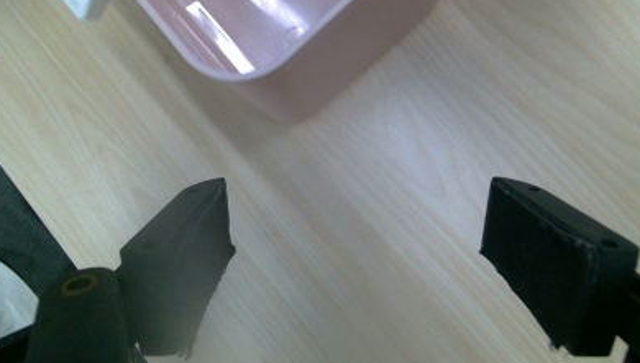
Which has more distance from the camera: the point at x=429, y=294 or the point at x=553, y=229?
a: the point at x=553, y=229 b: the point at x=429, y=294
Answer:
b
Which has more distance from the camera: the point at x=366, y=326 or the point at x=205, y=199?
a: the point at x=366, y=326 b: the point at x=205, y=199
Answer:
a
Which has more distance from the camera: the point at x=54, y=132 or the point at x=534, y=238?
a: the point at x=534, y=238 b: the point at x=54, y=132
Answer:
b
For the log: distance between the point at x=205, y=199 and the point at x=553, y=229?
a: 4.6 centimeters b: 7.6 centimeters
Answer:
b
Determine whether the point at x=330, y=142 is located at a distance greater than 50 centimeters from the camera.
a: Yes b: No
Answer:
b
how far is it the point at x=534, y=238 to the point at x=429, y=294
a: 39.0 centimeters b: 82.3 centimeters c: 8.7 centimeters d: 18.4 centimeters
Answer:
d
